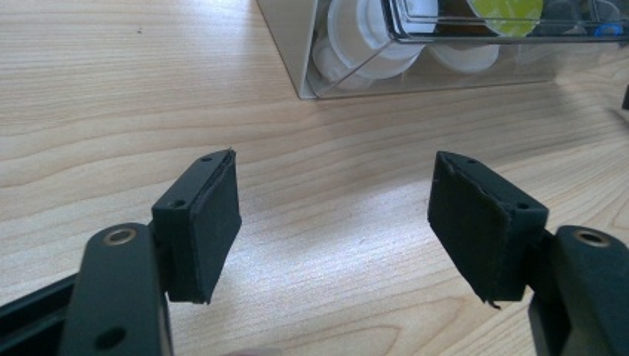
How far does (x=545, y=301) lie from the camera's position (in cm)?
6.7

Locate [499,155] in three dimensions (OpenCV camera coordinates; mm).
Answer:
(129, -16, 224)

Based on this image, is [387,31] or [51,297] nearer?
[51,297]

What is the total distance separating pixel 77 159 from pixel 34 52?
7.6 centimetres

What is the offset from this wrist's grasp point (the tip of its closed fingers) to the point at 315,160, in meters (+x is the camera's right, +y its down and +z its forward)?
(-0.004, -0.005, 0.073)

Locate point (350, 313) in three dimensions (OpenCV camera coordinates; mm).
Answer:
(16, 60, 142)

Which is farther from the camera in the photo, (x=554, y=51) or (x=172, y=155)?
(x=554, y=51)

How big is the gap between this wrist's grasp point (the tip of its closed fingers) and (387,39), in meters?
0.059

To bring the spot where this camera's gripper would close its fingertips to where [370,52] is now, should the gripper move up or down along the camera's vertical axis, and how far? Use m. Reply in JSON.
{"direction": "up", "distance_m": 0.054}

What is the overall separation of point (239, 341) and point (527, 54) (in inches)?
9.06

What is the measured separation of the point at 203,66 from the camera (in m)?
0.197

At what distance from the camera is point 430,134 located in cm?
21.7

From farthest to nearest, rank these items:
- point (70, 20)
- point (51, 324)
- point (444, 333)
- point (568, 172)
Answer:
point (568, 172) → point (70, 20) → point (444, 333) → point (51, 324)

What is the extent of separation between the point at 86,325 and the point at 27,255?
106mm

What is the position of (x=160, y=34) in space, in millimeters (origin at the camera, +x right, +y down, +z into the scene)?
(-97, -91, 202)

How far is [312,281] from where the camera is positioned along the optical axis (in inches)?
5.72

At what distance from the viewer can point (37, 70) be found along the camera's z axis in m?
0.167

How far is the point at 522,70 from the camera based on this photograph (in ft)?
0.793

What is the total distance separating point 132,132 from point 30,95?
52 millimetres

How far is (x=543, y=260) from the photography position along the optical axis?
6.9 cm

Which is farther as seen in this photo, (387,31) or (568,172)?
(568,172)

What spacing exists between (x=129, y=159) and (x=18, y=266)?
2.30 inches

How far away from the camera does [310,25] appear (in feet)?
0.568

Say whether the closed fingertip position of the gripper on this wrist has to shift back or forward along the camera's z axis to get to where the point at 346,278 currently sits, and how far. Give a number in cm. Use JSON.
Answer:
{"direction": "forward", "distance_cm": 4.2}

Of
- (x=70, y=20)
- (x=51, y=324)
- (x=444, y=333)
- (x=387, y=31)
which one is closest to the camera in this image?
(x=51, y=324)

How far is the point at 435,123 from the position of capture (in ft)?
0.734

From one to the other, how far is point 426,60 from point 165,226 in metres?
0.171
